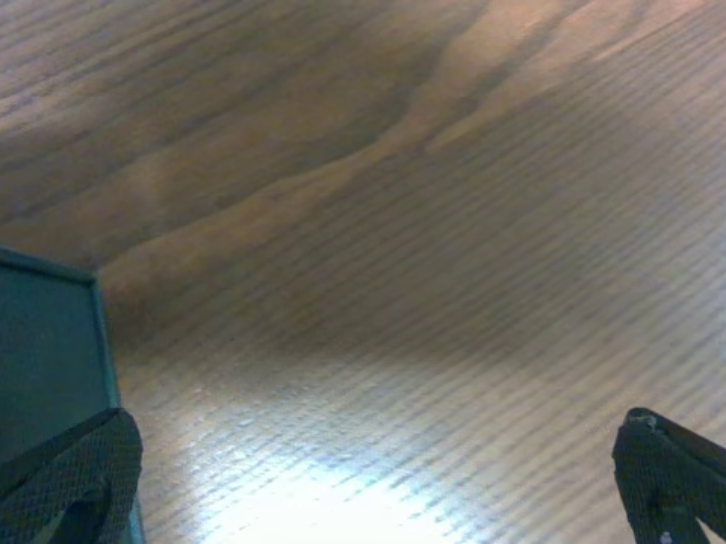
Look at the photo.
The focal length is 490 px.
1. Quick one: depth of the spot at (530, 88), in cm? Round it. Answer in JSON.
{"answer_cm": 18}
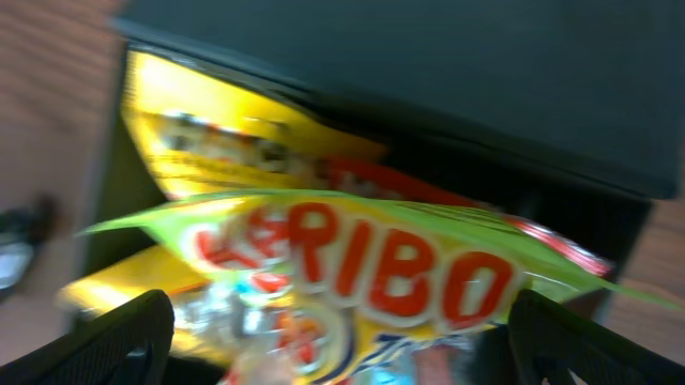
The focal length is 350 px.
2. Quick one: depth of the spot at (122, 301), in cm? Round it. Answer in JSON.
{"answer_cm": 15}
